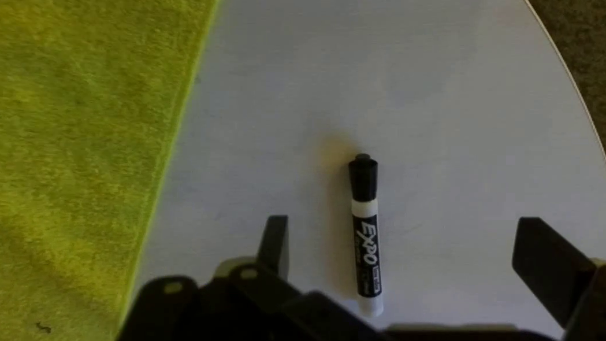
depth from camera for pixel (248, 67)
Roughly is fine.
24 centimetres.

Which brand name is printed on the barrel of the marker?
EXPO, in white letters

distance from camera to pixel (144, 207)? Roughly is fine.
26 centimetres.

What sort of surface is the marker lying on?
The marker is lying on a smooth, pale grey-white surface with a curved edge.

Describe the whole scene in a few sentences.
A black and white Expo marker lies on a pale, smooth surface with a curved edge at the right. A fuzzy yellow-green cloth covers the left side, and a dark, speckled floor shows in the upper right corner. Black gripper parts reach in from the bottom and right edges.

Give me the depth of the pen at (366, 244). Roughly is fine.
29 centimetres.

